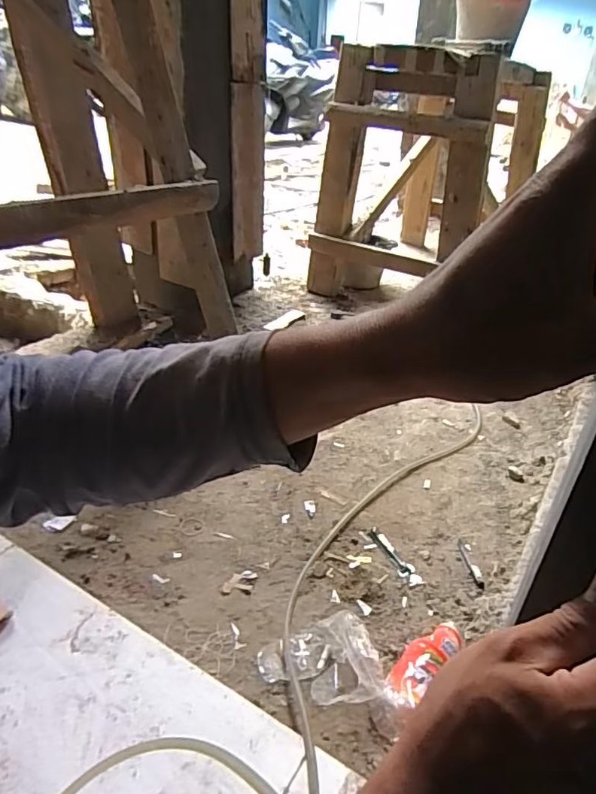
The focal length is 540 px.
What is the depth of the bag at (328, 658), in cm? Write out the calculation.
Opposite edges: (264, 681), (368, 632)
True size across the line of sight ≈ 15.3 cm
Size in pixels = √((368 − 264)² + (681 − 632)²) = 115 px
Depth = focal length × true size ÷ size in pixels = 540 × 15.3 ÷ 115 = 71.8 cm
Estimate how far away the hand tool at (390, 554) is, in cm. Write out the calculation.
Opposite edges: (370, 529), (410, 575)
True size across the line of sight ≈ 10.6 cm
Size in pixels = √((410 − 370)² + (575 − 529)²) = 61 px
Depth = focal length × true size ÷ size in pixels = 540 × 10.6 ÷ 61 = 93.8 cm
